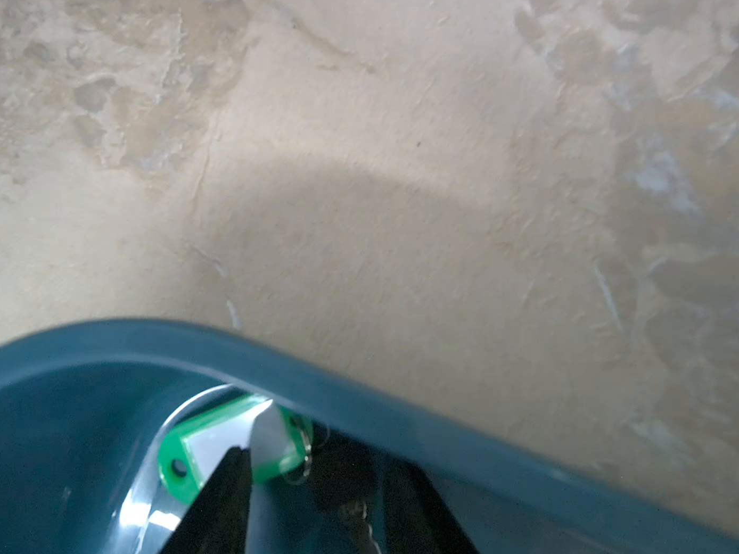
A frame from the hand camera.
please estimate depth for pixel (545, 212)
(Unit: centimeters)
12.3

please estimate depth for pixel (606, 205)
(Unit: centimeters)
12.5

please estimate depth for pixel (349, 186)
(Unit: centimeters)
11.8

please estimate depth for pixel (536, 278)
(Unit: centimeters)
12.0

